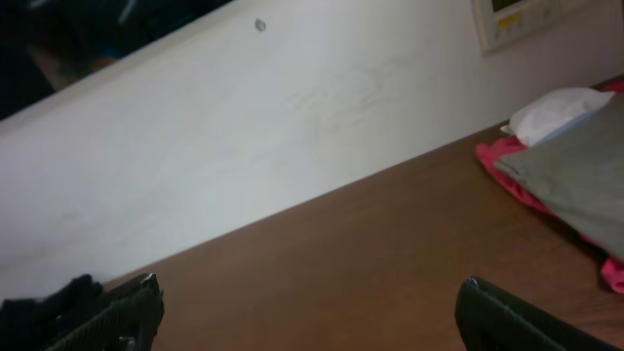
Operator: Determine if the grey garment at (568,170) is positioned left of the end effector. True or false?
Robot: False
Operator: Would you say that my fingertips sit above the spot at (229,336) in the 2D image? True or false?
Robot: True
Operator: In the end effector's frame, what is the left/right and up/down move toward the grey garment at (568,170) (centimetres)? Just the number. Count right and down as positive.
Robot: [29.2, 7.1]
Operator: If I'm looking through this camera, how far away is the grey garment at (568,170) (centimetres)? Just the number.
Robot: 35.4
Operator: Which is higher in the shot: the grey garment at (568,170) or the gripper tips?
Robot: The grey garment at (568,170)
